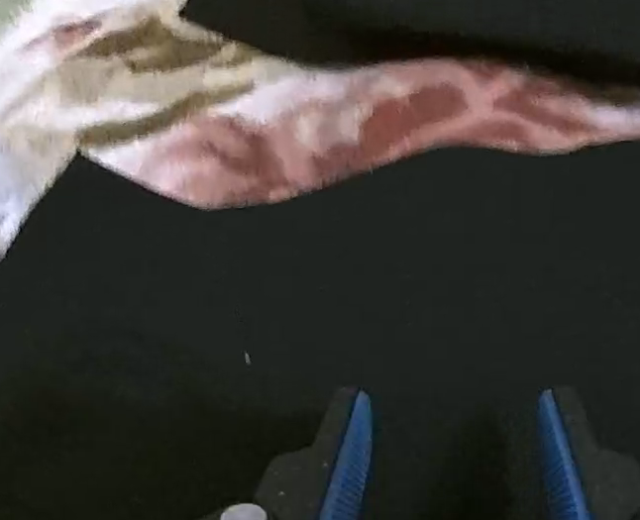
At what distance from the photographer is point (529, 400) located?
0.484 feet

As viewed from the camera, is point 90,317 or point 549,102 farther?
point 549,102

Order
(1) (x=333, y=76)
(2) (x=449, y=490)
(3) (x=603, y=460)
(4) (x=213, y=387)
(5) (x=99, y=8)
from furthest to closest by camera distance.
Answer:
(5) (x=99, y=8), (1) (x=333, y=76), (4) (x=213, y=387), (2) (x=449, y=490), (3) (x=603, y=460)

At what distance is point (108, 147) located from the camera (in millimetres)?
249

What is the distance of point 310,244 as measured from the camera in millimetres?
207

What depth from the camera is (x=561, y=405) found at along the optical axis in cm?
10.5

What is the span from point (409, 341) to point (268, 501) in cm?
8.8

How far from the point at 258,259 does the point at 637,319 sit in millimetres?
122

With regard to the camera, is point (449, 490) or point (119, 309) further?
point (119, 309)

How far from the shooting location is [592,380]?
0.147m

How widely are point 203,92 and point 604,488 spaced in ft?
0.823

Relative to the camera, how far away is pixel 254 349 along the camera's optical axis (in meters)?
0.176

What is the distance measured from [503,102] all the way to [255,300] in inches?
5.21

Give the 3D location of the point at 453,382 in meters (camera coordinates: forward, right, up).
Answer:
(0.156, 0.034, -0.033)

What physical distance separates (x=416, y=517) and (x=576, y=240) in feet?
0.332

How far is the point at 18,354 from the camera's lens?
17.7 centimetres

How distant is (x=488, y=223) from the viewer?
193 millimetres

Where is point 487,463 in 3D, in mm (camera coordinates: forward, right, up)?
(138, 39, -50)

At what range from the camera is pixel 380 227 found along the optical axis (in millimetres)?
204

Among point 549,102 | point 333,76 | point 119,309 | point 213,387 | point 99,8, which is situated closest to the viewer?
point 213,387

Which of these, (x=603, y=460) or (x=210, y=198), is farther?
(x=210, y=198)

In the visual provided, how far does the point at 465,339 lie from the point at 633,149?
4.22 inches

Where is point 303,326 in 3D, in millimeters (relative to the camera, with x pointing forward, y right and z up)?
(180, -5, -20)
